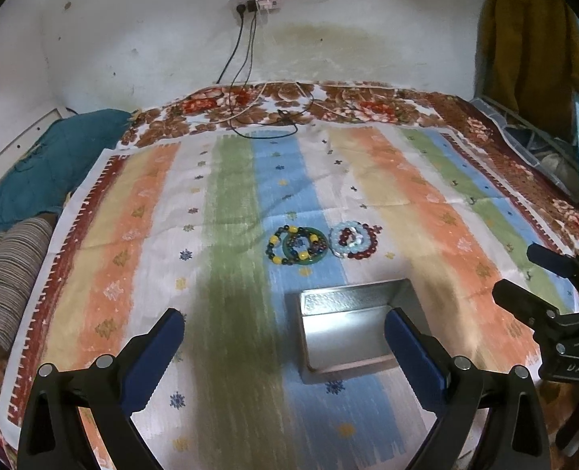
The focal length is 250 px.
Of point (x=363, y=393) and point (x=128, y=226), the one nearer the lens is point (x=363, y=393).
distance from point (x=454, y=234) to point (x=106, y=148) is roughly 1022 mm
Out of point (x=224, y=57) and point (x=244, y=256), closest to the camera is point (x=244, y=256).
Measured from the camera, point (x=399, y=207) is 458 mm away.
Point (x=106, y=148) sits 633 mm from the camera.
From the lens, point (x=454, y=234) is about 415 mm away.
